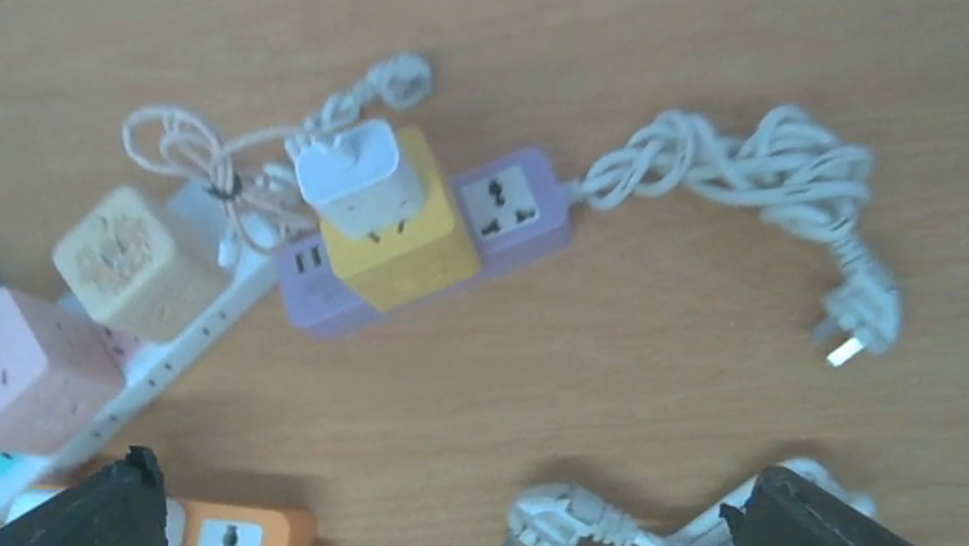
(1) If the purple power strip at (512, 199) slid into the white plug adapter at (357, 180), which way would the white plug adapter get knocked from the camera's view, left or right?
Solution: left
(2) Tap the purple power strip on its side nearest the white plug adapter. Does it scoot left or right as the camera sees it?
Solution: right
